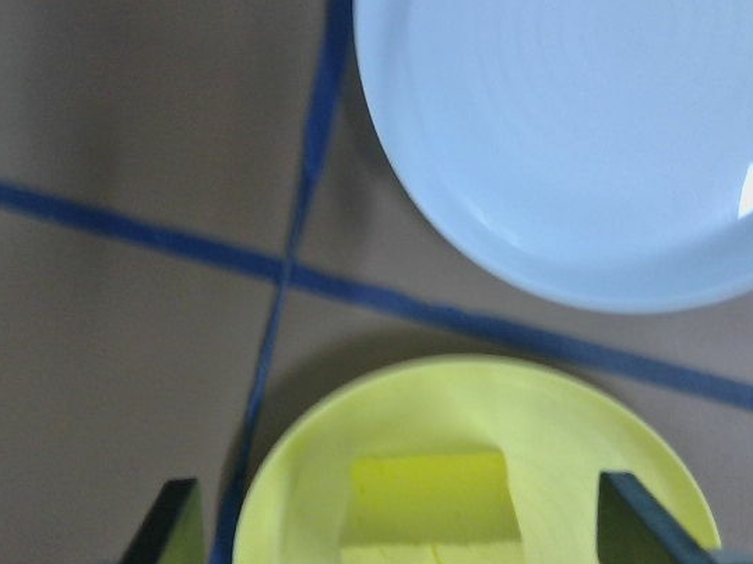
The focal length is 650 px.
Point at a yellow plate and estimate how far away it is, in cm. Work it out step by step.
Pixel: (303, 480)
Endpoints: (257, 472), (689, 472)
Size in pixels = 689 - 257 = 432 px
Physical size ≈ 17.3 cm
Distance from the camera = focal length * physical size / size in pixels = 650 * 17.3 / 432 = 26.0 cm
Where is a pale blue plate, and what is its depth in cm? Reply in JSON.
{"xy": [566, 102], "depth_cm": 23.9}
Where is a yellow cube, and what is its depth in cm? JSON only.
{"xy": [432, 497], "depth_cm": 25.0}
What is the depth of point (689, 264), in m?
0.241
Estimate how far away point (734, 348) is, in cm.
25.5
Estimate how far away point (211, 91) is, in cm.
25.1
